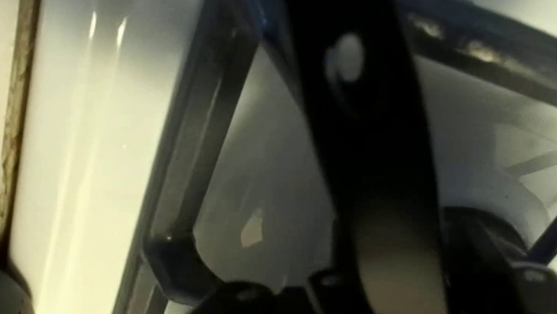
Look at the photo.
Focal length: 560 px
**Question:** What depth does the camera see the point at (17, 60) at? Answer in a sentence.
**Answer:** The range from the camera to the point at (17, 60) is 173 mm.

**Question:** If you stretched a string from the point at (17, 60) straight to the burner grate at (187, 136), how long would it be? Answer in a sentence.
**Answer:** The point at (17, 60) and the burner grate at (187, 136) are 55 mm apart.

**Question:** In three-dimensional space, how far apart are the point at (127, 95) and the point at (465, 37)? Answer in a sentence.
**Answer:** The vector from the point at (127, 95) to the point at (465, 37) has a length of 105 mm.

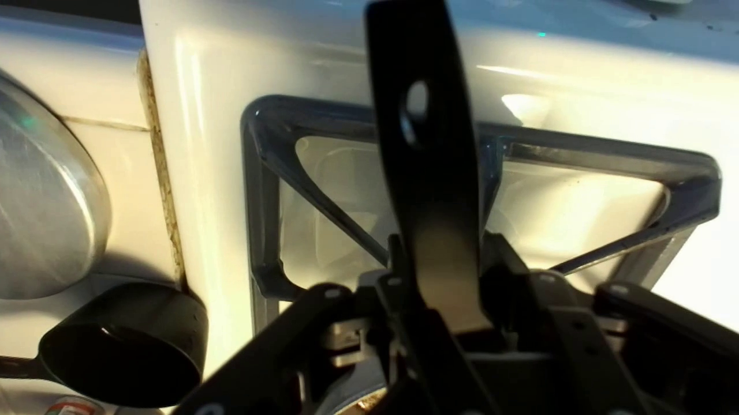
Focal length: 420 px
**Question:** What depth does the camera see the point at (250, 88) at? Answer in a sentence.
**Answer:** The range from the camera to the point at (250, 88) is 210 mm.

**Question:** If you stretched a string from the point at (690, 275) straight to the black metal burner grate at (264, 213), how long would it be? Answer in a sentence.
**Answer:** The point at (690, 275) and the black metal burner grate at (264, 213) are 276 mm apart.

**Question:** In three-dimensional space, how far apart are the point at (250, 88) and the point at (607, 372)? Answer in a sentence.
**Answer:** The vector from the point at (250, 88) to the point at (607, 372) has a length of 190 mm.

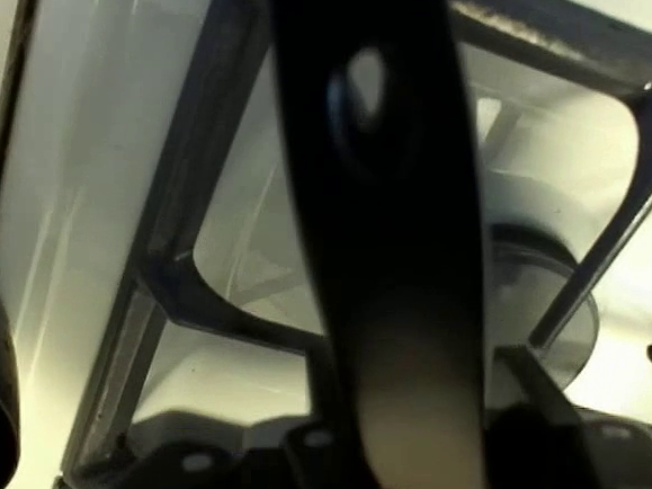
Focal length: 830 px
**Question:** What depth does the camera see the point at (148, 322) at? Answer in a sentence.
**Answer:** The range from the camera to the point at (148, 322) is 281 mm.

**Question:** If you stretched a string from the point at (148, 322) straight to the point at (514, 73), how long would it be? Answer in a sentence.
**Answer:** The point at (148, 322) and the point at (514, 73) are 144 mm apart.

**Question:** In three-dimensional space, how far apart are the point at (376, 104) and the point at (336, 147)? Answer in a sentence.
**Answer:** The vector from the point at (376, 104) to the point at (336, 147) has a length of 8 mm.

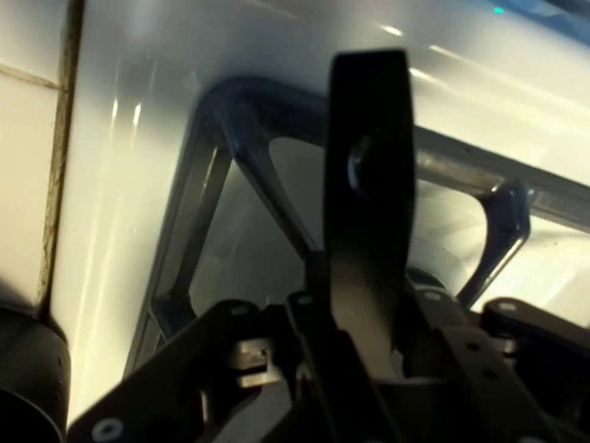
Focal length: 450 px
**Question:** What depth does the camera see the burner grate at (184, 228) at? Answer in a sentence.
**Answer:** The range from the camera to the burner grate at (184, 228) is 195 mm.

**Question:** If you stretched a string from the dark pot handle at (370, 123) straight to the burner grate at (184, 228), how long would it be? Answer in a sentence.
**Answer:** The dark pot handle at (370, 123) and the burner grate at (184, 228) are 113 mm apart.

**Question:** In three-dimensional space, how far apart are the point at (555, 169) and the point at (203, 202)? Answer in a sentence.
**Answer:** The vector from the point at (555, 169) to the point at (203, 202) has a length of 143 mm.

